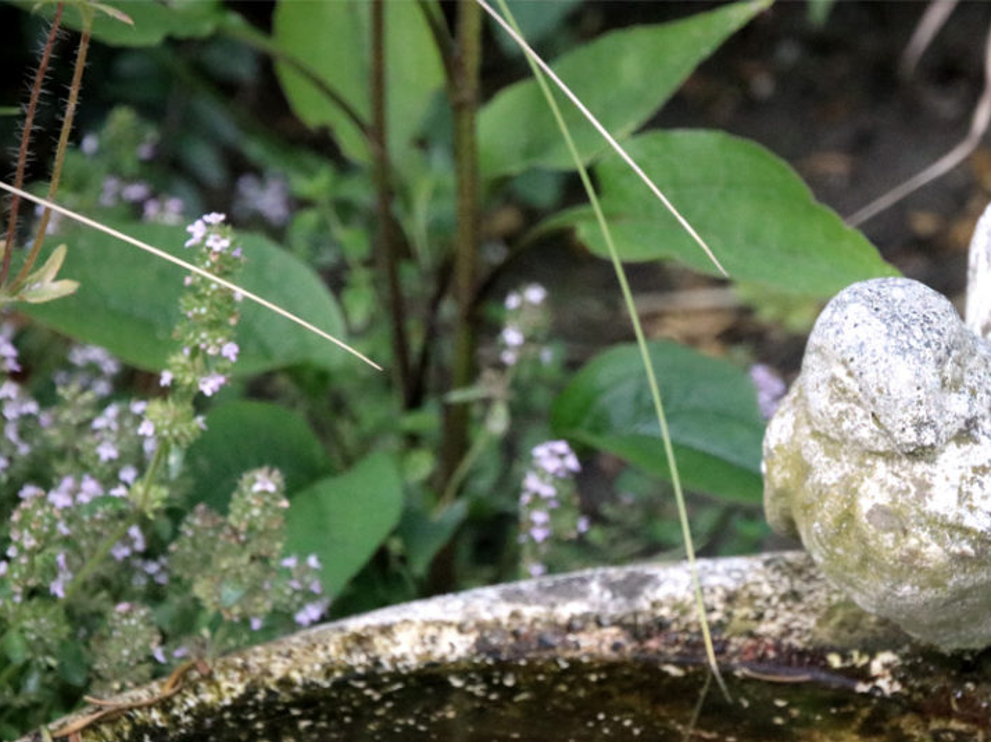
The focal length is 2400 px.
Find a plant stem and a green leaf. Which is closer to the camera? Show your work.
Plant stem: pixel (61, 144), depth ≈ 57.5 cm
Green leaf: pixel (154, 291), depth ≈ 76.2 cm
Compare the depths: 57.5 < 76.2
Answer: plant stem
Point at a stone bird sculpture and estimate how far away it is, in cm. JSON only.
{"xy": [968, 422], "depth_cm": 58.7}
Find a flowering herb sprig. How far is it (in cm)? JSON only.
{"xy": [548, 505], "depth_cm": 75.9}
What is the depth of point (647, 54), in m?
0.797
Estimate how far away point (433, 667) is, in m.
0.646
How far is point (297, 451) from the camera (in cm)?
77.4
